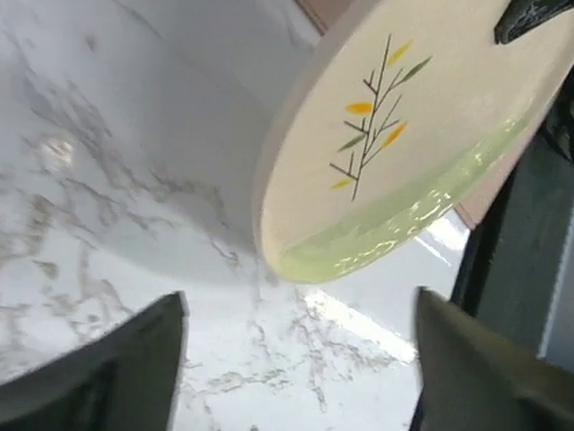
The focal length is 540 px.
**What distance separates point x=58, y=392 from the camera? Answer in cm. Format: JSON**
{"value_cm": 8}

**the camera and point x=71, y=60 less than 60 cm apart? Format: JSON**
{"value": true}

**How far is point x=81, y=285 from where the picture was taken? Answer in cm. Format: JSON**
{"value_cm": 25}

**point x=160, y=419 or point x=185, y=371 nearer to camera
Format: JSON**
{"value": "point x=160, y=419"}

**distance from camera to point x=197, y=253? Answer in cm. Format: JSON**
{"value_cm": 29}

**What depth would a depth sensor at the camera report for point x=461, y=141? Answer in cm. Format: JSON**
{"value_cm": 32}

